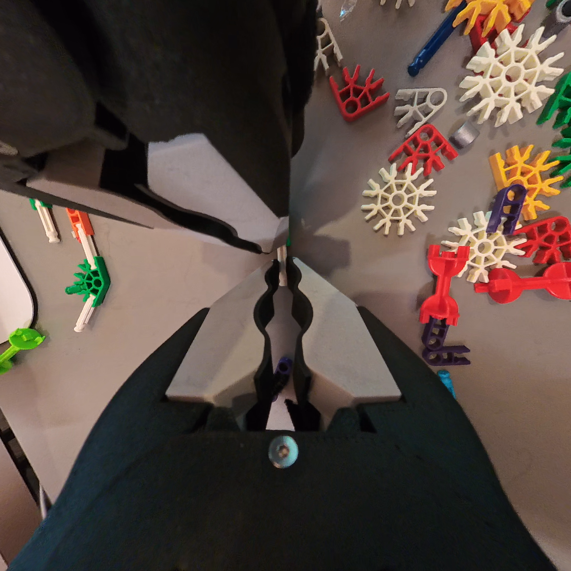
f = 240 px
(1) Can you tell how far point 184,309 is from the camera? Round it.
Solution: ~17 centimeters
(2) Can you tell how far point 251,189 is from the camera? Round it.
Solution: ~6 centimeters
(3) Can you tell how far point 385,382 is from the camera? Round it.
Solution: ~7 centimeters
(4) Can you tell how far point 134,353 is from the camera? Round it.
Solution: ~19 centimeters
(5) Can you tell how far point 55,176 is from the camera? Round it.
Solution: ~6 centimeters
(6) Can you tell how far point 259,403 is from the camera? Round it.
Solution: ~17 centimeters
